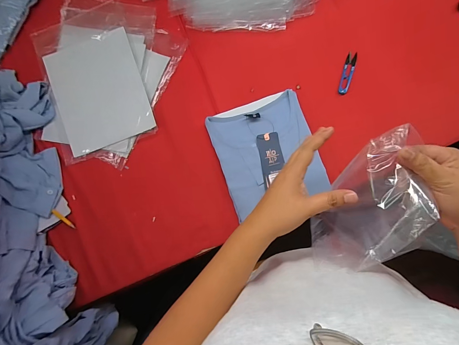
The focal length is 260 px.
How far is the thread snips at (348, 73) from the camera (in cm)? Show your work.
Edges: (352, 54), (342, 95)
Actual size ≈ 9.4 cm
Apparent size = √((352 − 342)² + (95 − 54)²) = 42 px
Distance from the camera = focal length × actual size / apparent size = 260 × 9.4 / 42 = 58.2 cm
